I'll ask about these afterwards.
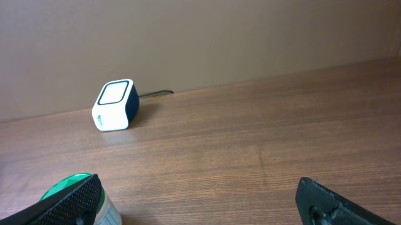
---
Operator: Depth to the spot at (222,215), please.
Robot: 10.1 inches
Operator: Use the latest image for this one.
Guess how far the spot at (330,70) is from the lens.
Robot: 21.9 inches
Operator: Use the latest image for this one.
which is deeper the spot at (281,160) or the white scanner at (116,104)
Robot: the white scanner at (116,104)
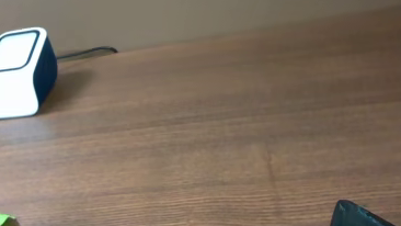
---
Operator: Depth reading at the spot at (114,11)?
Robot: 22.5 inches
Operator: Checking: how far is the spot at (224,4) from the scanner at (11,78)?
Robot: 13.6 inches
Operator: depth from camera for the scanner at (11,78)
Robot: 17.8 inches
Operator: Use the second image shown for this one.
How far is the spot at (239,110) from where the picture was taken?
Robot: 16.6 inches
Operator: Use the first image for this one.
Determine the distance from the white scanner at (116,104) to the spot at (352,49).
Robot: 25.1 inches
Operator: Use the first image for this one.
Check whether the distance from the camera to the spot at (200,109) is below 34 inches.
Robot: yes
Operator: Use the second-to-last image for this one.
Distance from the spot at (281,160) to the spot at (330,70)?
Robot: 15.1 inches
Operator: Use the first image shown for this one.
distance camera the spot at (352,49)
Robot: 21.6 inches
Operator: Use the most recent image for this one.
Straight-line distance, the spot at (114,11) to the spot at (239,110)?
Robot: 11.5 inches
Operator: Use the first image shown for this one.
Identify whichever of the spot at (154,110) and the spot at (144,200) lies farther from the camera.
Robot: the spot at (154,110)
